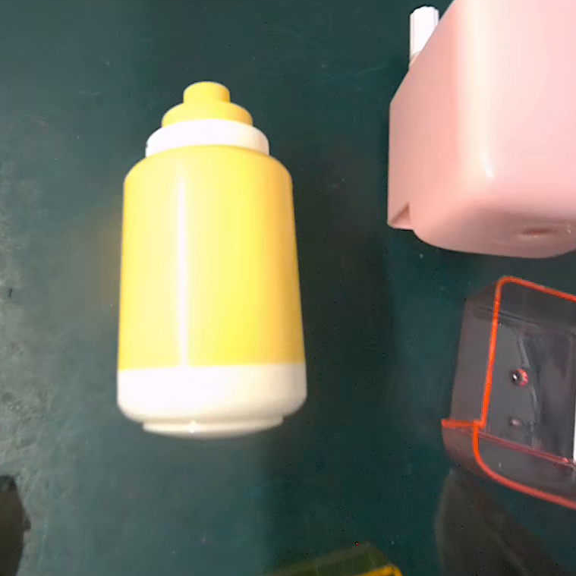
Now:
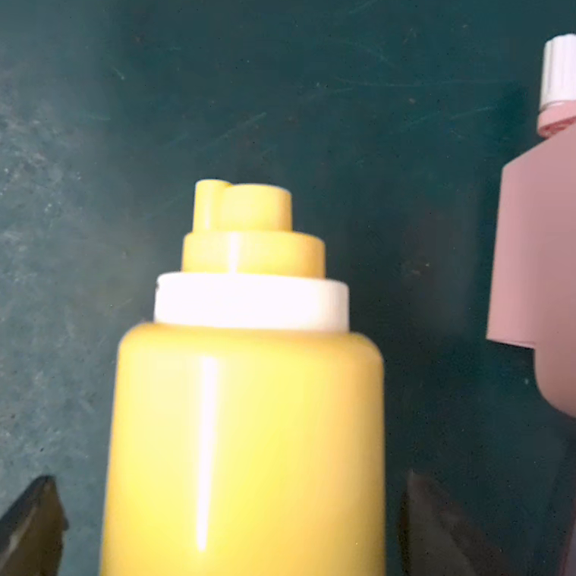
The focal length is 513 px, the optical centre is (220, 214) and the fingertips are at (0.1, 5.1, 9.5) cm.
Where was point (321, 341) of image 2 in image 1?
[249, 152]
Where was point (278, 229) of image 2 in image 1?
[220, 101]
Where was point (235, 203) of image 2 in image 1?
[195, 96]
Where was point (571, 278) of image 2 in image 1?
[421, 150]
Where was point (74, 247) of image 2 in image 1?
[78, 188]
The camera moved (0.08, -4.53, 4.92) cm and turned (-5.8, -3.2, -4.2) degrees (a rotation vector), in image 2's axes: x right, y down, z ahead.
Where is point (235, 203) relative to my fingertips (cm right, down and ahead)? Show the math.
In image 1: (195, 96)
Lens distortion: small
Corrected for the turn = (195, 96) rotated by (5.8, 3.2, 4.2) degrees = (234, 39)
Disparity in y = 39 − 203 = -164 px
Pixels from centre = 39 − 214 = -175 px
Depth = (focal length × move down − pixels from centre × move ahead) / disparity = (513 × (-4.53) − (-175) × 4.92) / (-164) = (-2323.89 − (-861)) / (-164) = -1462.89 / (-164) = 8.9 cm
Right of the camera = (x − centre x) × depth / focal length = (235 − 220) × 8.9 / 513 = 0.3 cm
Down from the camera = (y − centre y) × depth / focal length = (203 − 214) × 8.9 / 513 = -0.2 cm
Offset = (right, down, depth) − fingertips = (0.3, -0.2, 8.9) − (0.1, 5.1, 9.5) = (0.2, -5.3, -0.6) cm
Would the fingertips close on that exact spot? no
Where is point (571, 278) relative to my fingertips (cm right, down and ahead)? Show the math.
In image 1: (421, 150)
Lens distortion: small
Corrected for the turn = (421, 150) rotated by (5.8, 3.2, 4.2) degrees = (465, 111)
Disparity in y = 111 − 278 = -167 px
Pixels from centre = 111 − 214 = -103 px
Depth = (focal length × move down − pixels from centre × move ahead) / disparity = (513 × (-4.53) − (-103) × 4.92) / (-167) = (-2323.89 − (-506.76)) / (-167) = -1817.13 / (-167) = 10.9 cm
Right of the camera = (x − centre x) × depth / focal length = (571 − 220) × 10.9 / 513 = 7.5 cm
Down from the camera = (y − centre y) × depth / focal length = (278 − 214) × 10.9 / 513 = 1.4 cm
Offset = (right, down, depth) − fingertips = (7.5, 1.4, 10.9) − (0.1, 5.1, 9.5) = (7.4, -3.7, 1.4) cm
Would the fingertips close on that exact spot? no
